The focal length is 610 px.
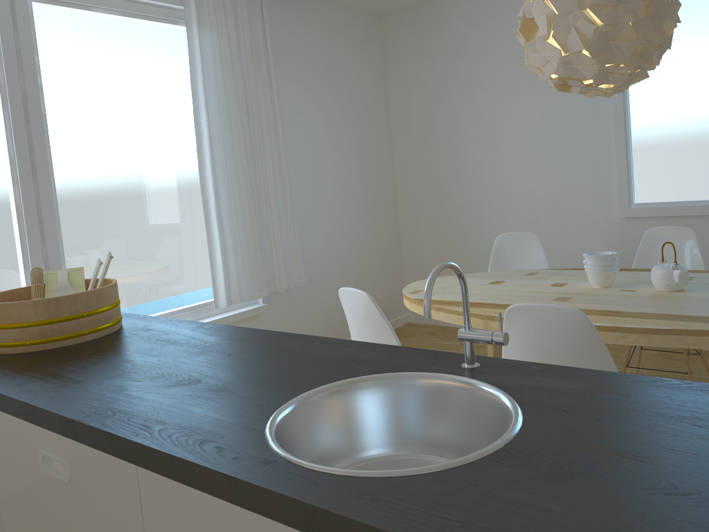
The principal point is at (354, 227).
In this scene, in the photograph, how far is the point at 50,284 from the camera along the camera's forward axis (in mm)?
1939

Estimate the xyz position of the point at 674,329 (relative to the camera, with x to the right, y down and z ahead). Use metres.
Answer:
(1.09, 0.35, 2.09)

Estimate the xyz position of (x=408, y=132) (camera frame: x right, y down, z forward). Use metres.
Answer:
(0.46, -0.82, 5.29)

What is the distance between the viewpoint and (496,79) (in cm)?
474

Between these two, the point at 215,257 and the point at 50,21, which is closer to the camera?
the point at 50,21

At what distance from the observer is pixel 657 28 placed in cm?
237

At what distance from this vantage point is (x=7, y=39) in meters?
2.99

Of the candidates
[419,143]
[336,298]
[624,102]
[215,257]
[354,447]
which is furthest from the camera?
[419,143]

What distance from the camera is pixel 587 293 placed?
2.75m

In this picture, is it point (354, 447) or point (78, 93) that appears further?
point (78, 93)

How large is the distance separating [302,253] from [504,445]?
3695 millimetres

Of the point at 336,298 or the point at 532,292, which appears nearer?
the point at 532,292

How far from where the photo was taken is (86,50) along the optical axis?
3.34m

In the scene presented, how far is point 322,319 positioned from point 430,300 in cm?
363

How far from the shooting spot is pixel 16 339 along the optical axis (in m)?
1.63

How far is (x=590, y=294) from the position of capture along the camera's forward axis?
273 centimetres

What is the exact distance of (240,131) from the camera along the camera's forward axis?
12.9 ft

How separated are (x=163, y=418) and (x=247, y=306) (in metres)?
3.10

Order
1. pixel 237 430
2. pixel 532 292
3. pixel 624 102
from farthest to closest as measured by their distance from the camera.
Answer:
pixel 624 102 > pixel 532 292 > pixel 237 430

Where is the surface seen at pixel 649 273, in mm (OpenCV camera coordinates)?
(1481, 231, 3081)

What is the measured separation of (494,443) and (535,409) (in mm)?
149

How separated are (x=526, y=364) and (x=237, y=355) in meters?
0.65

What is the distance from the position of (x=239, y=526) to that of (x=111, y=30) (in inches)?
129
